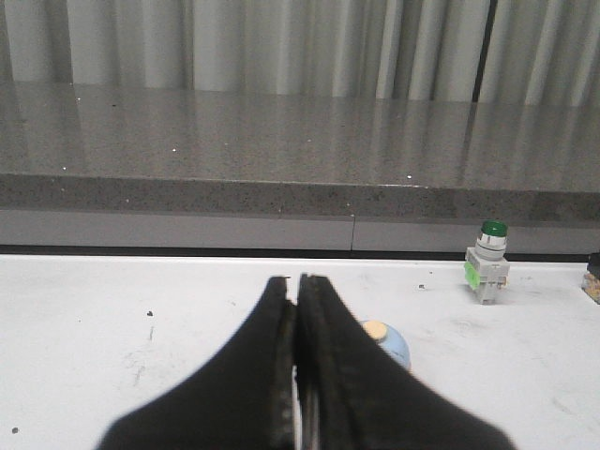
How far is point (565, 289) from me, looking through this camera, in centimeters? 51 cm.
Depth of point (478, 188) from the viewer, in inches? 21 in.
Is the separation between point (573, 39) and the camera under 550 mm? No.
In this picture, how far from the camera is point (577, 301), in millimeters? 491 mm.
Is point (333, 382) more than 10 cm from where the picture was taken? No.
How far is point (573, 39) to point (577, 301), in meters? 0.88 m.
